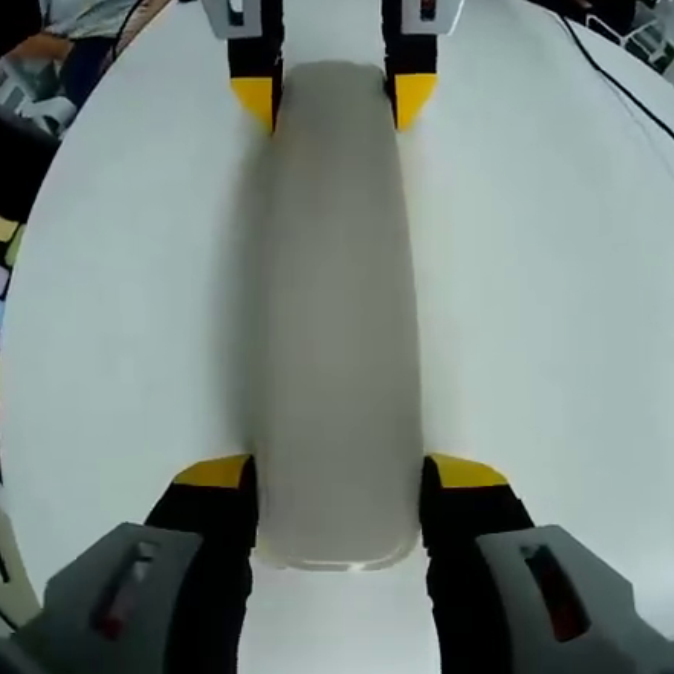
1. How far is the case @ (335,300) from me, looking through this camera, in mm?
101 mm
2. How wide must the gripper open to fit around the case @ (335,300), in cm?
5 cm
